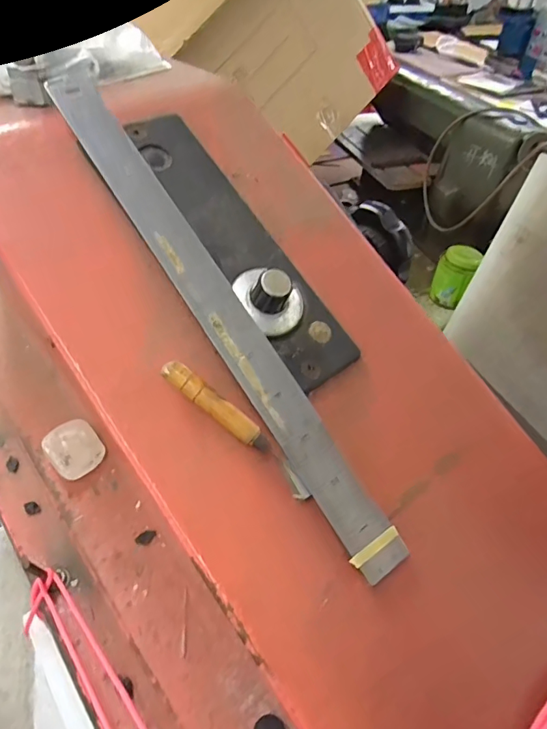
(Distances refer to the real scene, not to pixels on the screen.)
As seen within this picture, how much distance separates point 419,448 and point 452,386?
4.9cm

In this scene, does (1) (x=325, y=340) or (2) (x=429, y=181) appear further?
(2) (x=429, y=181)

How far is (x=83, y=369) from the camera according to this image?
0.736 ft

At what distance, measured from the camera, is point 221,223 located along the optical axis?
0.906 feet

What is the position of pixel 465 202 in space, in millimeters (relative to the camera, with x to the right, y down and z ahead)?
(464, -393, 1117)

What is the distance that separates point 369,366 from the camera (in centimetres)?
27.1

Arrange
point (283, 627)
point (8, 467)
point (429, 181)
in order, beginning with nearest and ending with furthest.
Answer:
point (283, 627) → point (8, 467) → point (429, 181)

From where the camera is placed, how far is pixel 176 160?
28.6 centimetres

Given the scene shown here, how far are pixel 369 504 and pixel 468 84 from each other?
2.636 m

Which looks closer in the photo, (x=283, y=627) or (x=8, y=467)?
(x=283, y=627)

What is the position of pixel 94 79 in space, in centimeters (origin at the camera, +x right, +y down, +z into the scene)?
(-12.6, -20.1, 32.5)

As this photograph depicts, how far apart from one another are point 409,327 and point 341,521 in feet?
0.431

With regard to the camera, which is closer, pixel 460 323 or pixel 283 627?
pixel 283 627

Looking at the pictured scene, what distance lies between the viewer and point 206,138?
0.301 meters

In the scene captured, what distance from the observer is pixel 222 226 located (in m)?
0.275

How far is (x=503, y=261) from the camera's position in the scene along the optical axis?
743 millimetres

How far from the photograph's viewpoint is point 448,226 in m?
1.185

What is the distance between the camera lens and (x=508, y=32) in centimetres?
216.6

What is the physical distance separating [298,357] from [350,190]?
140.8 cm

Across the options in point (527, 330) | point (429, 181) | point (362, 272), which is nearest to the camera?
point (362, 272)

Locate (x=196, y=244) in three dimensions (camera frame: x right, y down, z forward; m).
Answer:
(-0.043, -0.066, 0.255)

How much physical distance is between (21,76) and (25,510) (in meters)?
0.303

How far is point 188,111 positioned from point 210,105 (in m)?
0.018
